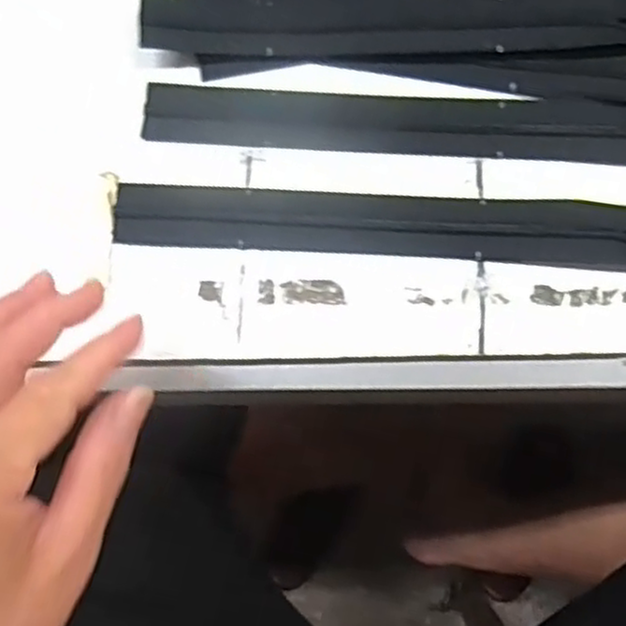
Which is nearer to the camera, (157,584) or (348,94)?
(348,94)

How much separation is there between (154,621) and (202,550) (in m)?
0.052

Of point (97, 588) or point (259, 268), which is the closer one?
point (259, 268)

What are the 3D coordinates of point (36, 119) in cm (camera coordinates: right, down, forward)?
(-13.7, -9.7, 37.6)

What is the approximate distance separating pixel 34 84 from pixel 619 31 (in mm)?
293

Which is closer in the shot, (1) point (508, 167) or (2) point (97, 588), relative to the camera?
(1) point (508, 167)

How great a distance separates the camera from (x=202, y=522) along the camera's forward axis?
51.0cm

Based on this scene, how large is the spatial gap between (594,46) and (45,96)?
0.275 m

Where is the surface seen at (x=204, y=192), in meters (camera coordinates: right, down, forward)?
(-0.052, -0.059, 0.362)

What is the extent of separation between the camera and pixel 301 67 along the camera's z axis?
37.0 centimetres

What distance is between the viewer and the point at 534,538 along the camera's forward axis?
655 millimetres

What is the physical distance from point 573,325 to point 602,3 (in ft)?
0.521

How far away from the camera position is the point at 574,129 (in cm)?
35.2

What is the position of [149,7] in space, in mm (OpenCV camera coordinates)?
(-80, -150, 366)

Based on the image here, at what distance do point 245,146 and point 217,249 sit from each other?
54mm

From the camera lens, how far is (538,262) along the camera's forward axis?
340mm

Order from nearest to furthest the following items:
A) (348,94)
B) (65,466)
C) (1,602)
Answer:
(1,602), (65,466), (348,94)

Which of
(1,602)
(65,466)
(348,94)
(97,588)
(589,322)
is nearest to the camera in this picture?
(1,602)

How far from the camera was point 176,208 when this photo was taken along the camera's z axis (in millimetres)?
363

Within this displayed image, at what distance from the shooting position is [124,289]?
14.04 inches

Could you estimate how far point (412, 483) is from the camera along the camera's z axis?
2.752 feet

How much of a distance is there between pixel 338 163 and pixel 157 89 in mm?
99

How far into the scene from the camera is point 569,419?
680mm
